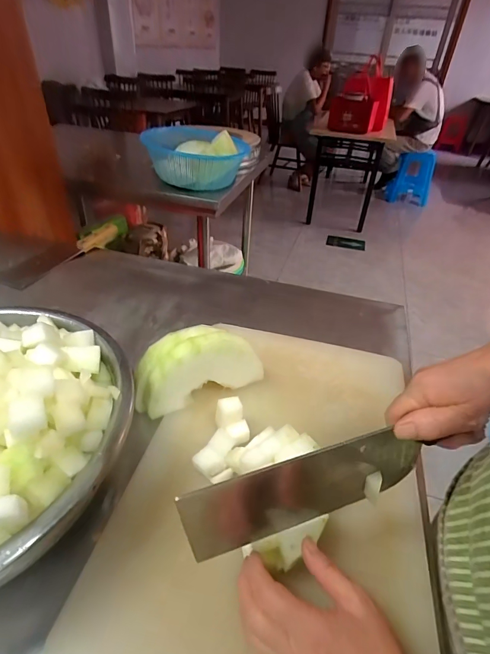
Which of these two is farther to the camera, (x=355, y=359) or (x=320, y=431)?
(x=355, y=359)

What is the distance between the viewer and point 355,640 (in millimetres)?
257

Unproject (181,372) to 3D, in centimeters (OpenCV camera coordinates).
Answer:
(-7.6, 5.5, 44.5)

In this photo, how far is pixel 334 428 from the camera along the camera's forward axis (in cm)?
46.6

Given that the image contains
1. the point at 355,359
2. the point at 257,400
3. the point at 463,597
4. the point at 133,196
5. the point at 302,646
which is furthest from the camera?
the point at 133,196

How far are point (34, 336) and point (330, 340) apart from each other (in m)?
0.423

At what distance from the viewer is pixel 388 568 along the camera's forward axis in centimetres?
35.7

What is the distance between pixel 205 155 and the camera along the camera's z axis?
1124mm

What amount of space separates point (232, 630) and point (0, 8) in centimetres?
139.0

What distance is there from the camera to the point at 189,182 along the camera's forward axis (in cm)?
122.0

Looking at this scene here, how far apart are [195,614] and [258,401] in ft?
0.768

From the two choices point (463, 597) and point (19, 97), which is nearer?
point (463, 597)

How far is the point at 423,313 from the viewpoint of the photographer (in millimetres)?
2345

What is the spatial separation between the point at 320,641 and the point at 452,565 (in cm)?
15.4

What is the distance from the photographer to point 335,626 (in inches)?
10.29

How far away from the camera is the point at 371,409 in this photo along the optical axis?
1.592ft

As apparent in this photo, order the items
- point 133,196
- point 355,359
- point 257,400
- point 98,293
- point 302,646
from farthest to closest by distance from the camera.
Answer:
point 133,196 > point 98,293 > point 355,359 > point 257,400 > point 302,646

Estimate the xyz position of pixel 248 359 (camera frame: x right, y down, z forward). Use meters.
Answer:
(0.005, 0.043, 0.484)

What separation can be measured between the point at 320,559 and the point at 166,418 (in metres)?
0.246

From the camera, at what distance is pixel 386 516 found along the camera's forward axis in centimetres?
38.2

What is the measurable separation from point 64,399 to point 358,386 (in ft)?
1.235

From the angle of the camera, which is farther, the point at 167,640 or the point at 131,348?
the point at 131,348

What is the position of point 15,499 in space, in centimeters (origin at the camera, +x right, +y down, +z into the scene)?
(-16.8, 12.6, 26.9)
